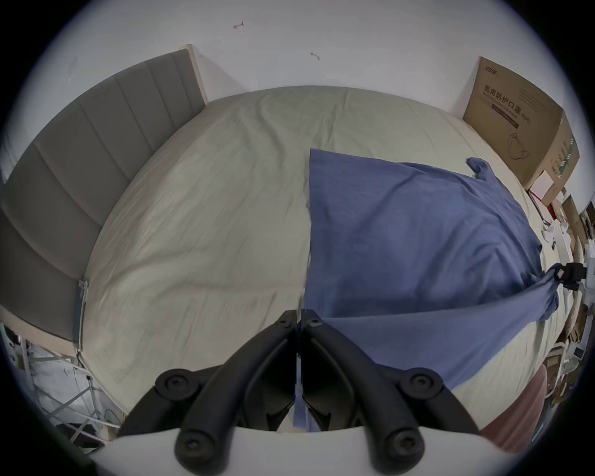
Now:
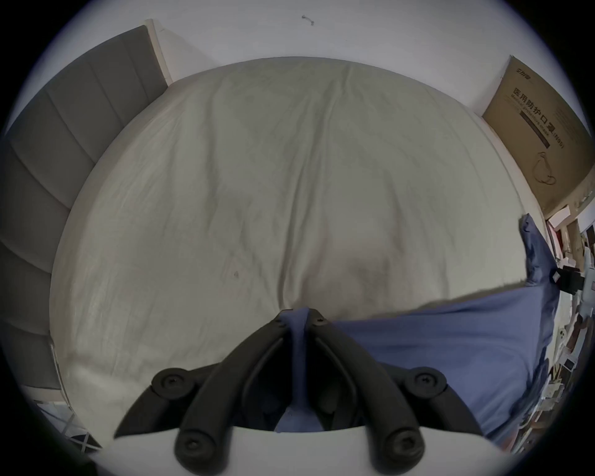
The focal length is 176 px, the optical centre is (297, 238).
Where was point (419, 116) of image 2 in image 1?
[396, 121]
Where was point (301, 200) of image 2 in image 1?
[330, 155]
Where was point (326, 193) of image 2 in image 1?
[341, 153]
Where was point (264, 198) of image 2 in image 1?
[312, 154]
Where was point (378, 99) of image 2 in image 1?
[368, 113]
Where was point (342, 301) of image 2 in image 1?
[355, 186]
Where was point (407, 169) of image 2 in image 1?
[383, 145]
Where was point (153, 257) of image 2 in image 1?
[250, 178]
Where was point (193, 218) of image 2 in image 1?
[275, 162]
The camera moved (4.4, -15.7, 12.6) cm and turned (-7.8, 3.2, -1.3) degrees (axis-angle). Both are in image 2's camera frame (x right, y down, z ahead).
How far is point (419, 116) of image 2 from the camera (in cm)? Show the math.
Same point in image 1: (396, 121)
Lens distortion: too large to triangulate
Depth ≈ 23.3 cm
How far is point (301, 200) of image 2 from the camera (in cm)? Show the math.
Same point in image 1: (330, 155)
Lens distortion: too large to triangulate
Depth ≈ 15.1 cm
